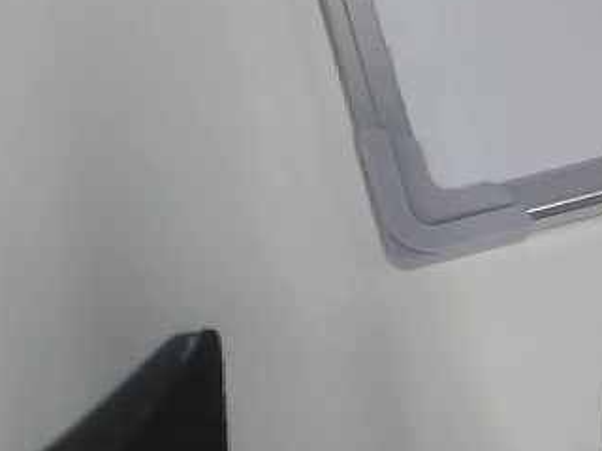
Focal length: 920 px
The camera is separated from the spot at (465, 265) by 31 centimetres.
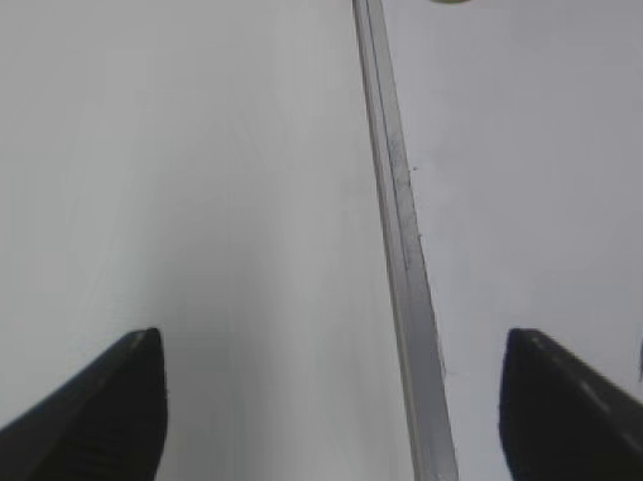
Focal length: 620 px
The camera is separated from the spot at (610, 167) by 38 centimetres.
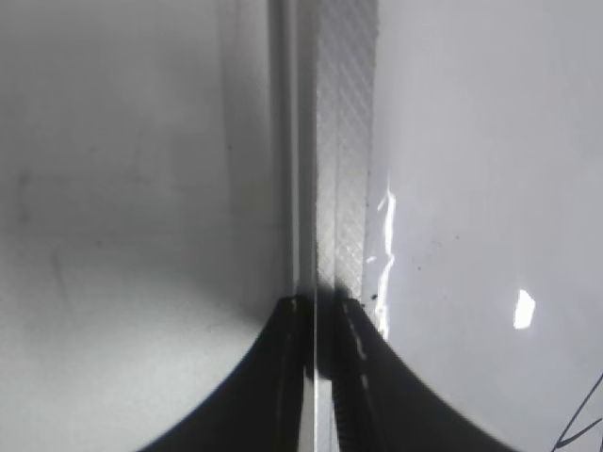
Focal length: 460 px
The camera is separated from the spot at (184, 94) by 9 centimetres.
